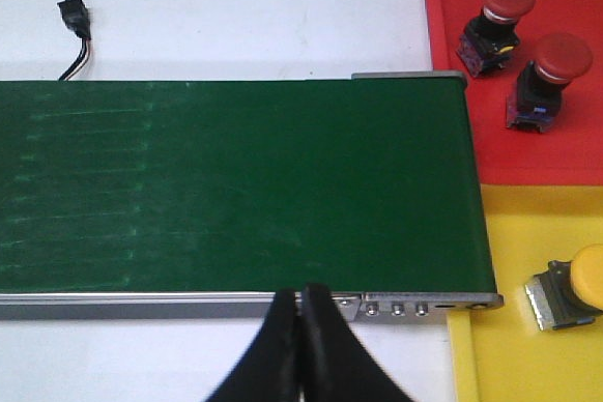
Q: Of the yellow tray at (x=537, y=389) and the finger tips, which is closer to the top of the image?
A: the finger tips
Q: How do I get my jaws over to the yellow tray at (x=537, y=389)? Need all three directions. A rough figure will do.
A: 0.15m to the right, then 0.17m down, then 0.17m forward
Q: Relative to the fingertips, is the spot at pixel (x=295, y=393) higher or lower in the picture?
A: lower
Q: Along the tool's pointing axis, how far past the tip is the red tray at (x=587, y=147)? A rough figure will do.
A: 0.29m
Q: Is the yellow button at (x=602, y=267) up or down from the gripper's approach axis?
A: down
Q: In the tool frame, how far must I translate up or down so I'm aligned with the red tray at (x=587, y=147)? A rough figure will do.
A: 0.04m down
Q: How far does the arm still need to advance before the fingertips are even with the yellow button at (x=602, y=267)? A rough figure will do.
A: 0.16m
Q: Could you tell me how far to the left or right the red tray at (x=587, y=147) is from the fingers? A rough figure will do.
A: 0.22m to the right
